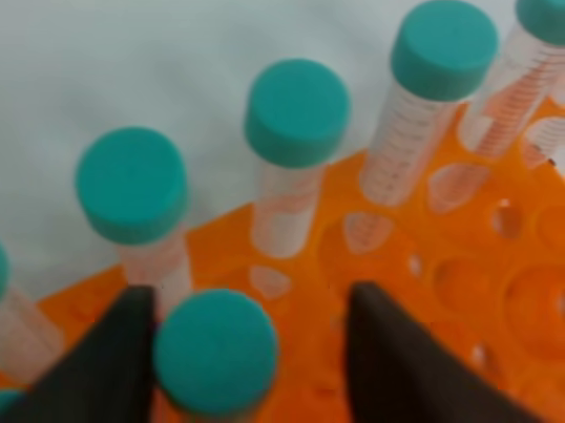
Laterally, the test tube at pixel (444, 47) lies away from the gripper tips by 2 inches right.
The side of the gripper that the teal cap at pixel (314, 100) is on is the right.
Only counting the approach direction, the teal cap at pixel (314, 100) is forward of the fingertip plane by 2 inches.
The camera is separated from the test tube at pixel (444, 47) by 7 inches.
